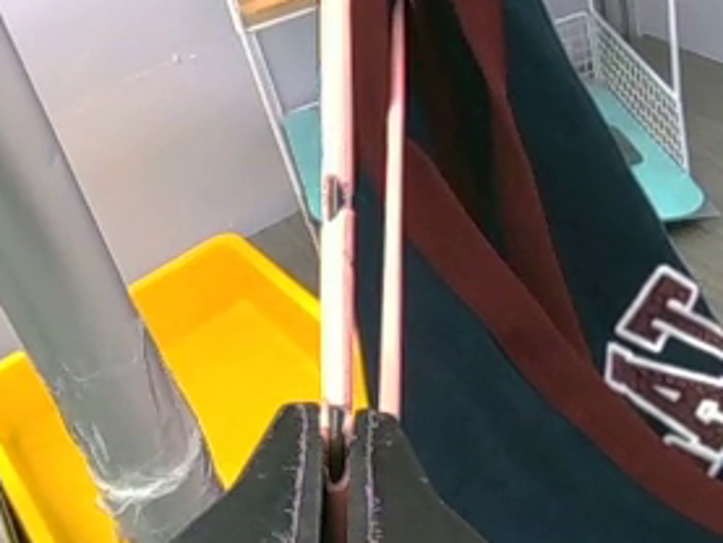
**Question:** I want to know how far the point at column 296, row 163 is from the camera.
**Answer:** The point at column 296, row 163 sits about 0.831 m away.

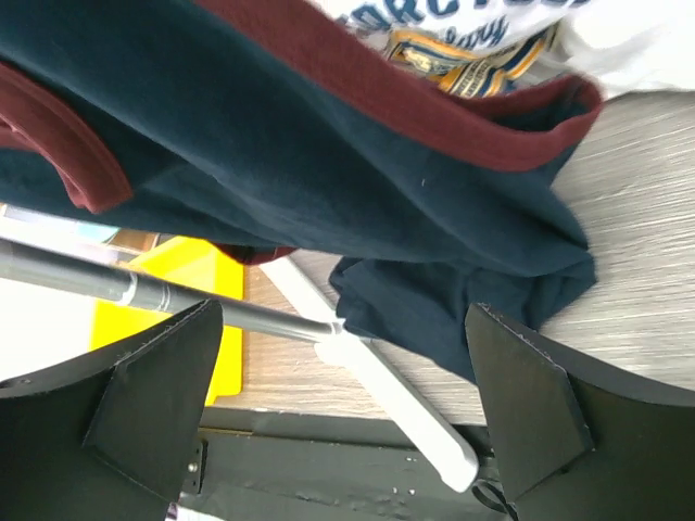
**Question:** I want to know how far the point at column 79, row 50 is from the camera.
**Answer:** The point at column 79, row 50 sits about 0.110 m away.

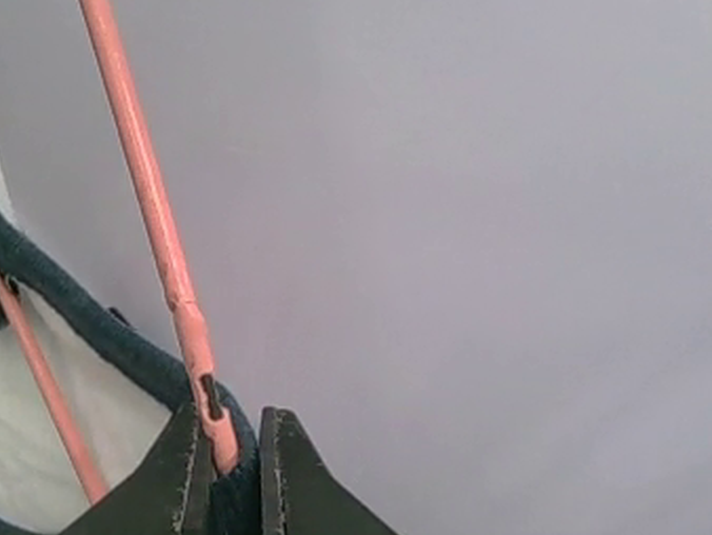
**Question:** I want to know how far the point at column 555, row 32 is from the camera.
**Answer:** The point at column 555, row 32 sits about 0.525 m away.

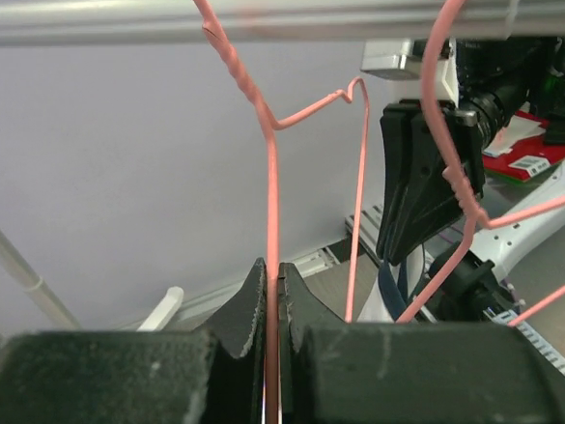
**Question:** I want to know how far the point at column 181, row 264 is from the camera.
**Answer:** The point at column 181, row 264 sits about 0.746 m away.

